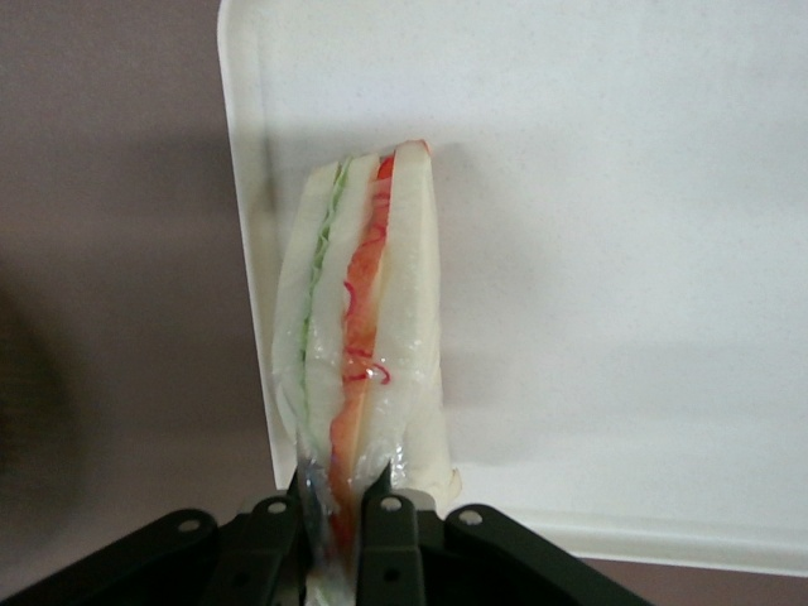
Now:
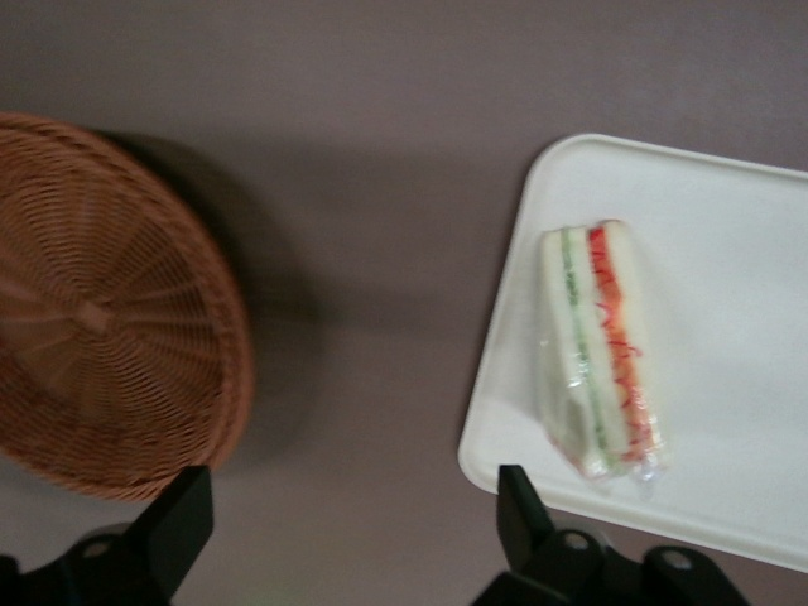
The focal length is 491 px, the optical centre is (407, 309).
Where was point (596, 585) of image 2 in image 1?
on the gripper
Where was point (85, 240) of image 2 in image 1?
out of view
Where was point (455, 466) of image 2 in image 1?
hidden
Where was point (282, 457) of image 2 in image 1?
[69, 530]
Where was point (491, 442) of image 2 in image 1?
hidden
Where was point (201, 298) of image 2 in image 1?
out of view
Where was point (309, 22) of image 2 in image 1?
out of view
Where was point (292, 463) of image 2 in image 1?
[85, 536]
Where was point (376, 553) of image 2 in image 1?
out of view
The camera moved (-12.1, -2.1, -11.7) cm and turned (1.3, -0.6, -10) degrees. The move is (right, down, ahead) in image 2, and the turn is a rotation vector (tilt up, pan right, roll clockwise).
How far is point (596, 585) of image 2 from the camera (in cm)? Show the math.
In image 1: it moves with the camera, so can't triangulate
Depth ~ 9.7 cm
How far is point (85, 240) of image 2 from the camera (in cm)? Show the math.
In image 1: out of view, so can't triangulate
Depth ~ 36.0 cm
